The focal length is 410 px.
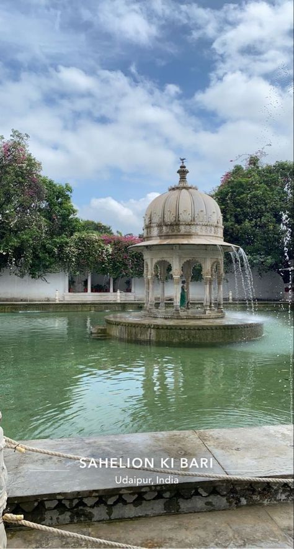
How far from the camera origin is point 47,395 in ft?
22.0

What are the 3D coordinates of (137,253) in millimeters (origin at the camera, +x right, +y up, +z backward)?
(-704, 1568, -30047)

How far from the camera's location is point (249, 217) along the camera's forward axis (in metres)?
27.1

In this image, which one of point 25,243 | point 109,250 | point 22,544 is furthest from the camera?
point 109,250

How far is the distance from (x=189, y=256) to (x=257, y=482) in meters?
11.1

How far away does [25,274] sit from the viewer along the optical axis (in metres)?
27.1

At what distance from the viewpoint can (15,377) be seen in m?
7.87

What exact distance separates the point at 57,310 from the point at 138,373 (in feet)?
49.8

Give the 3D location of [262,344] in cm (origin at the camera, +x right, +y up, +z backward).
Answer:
(328, -199, -1162)

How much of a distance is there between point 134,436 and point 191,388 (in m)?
3.70

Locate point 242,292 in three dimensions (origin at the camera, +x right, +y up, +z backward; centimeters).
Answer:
(732, -135, -3133)

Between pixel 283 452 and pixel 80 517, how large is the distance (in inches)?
64.3

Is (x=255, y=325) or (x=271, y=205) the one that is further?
(x=271, y=205)

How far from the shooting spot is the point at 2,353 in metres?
10.2

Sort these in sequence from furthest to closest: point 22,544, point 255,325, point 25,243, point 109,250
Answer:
point 109,250 > point 25,243 > point 255,325 > point 22,544

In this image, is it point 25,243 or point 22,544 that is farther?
point 25,243

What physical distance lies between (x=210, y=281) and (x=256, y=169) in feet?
53.9

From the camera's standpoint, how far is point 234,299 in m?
29.8

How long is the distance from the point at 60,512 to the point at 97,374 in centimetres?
550

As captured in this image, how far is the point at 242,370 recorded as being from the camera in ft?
28.0

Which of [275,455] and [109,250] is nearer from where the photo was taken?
[275,455]

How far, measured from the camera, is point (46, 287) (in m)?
28.7

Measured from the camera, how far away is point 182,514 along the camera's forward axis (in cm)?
279
